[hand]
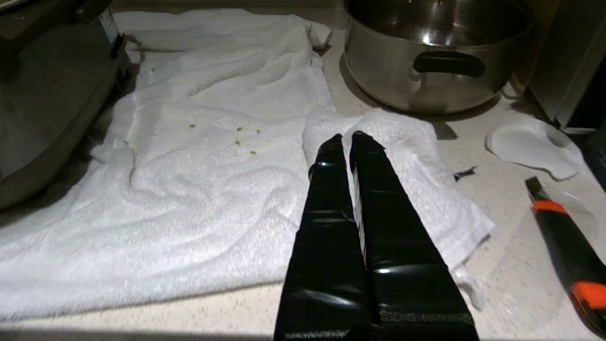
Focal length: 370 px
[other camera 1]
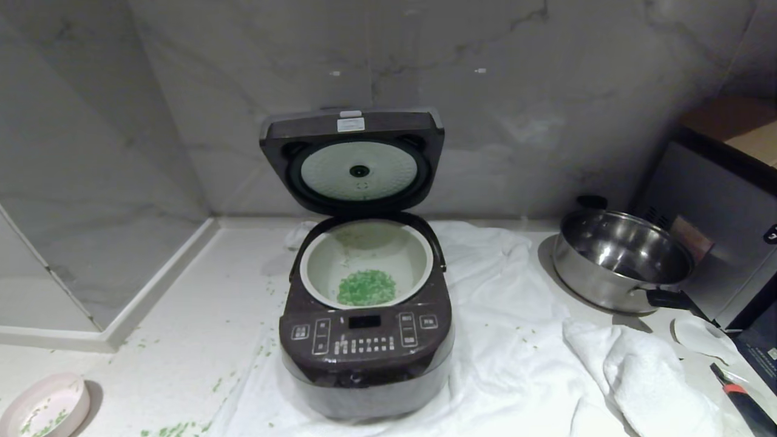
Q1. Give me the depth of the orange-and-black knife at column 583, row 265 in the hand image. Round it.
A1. Seen from the camera, the orange-and-black knife at column 583, row 265 in the hand image lies at a depth of 32 cm.

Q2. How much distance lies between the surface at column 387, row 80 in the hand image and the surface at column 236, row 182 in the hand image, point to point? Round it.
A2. Measured point to point, the surface at column 387, row 80 in the hand image and the surface at column 236, row 182 in the hand image are 23 cm apart.

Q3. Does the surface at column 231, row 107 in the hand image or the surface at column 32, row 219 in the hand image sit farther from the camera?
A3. Of the pair the surface at column 231, row 107 in the hand image and the surface at column 32, row 219 in the hand image, the one farther out is the surface at column 231, row 107 in the hand image.

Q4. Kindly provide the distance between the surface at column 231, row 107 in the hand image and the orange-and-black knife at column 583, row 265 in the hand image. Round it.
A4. distance from the surface at column 231, row 107 in the hand image to the orange-and-black knife at column 583, row 265 in the hand image is roughly 44 cm

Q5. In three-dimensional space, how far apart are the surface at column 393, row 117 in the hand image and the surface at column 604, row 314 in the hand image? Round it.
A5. The distance of the surface at column 393, row 117 in the hand image from the surface at column 604, row 314 in the hand image is about 24 cm.

